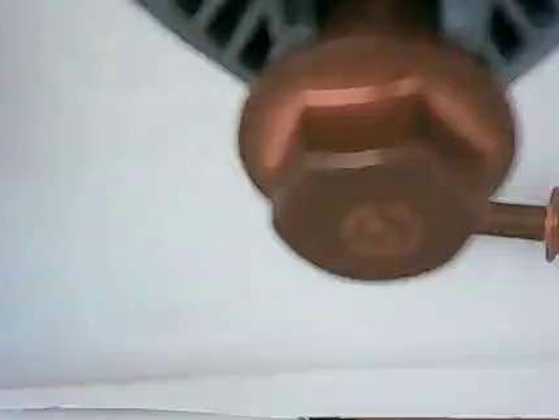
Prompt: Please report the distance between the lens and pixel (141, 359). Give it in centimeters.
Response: That's 31.6 cm.

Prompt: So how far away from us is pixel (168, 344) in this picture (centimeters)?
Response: 32.0 cm, roughly.

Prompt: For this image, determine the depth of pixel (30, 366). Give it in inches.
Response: Estimated at 12.0 in.

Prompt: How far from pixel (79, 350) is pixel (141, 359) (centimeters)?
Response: Around 3.4 cm.

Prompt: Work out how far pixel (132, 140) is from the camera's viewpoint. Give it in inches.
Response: Maybe 13.4 in.

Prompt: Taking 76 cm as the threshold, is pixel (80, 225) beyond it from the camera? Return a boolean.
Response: false

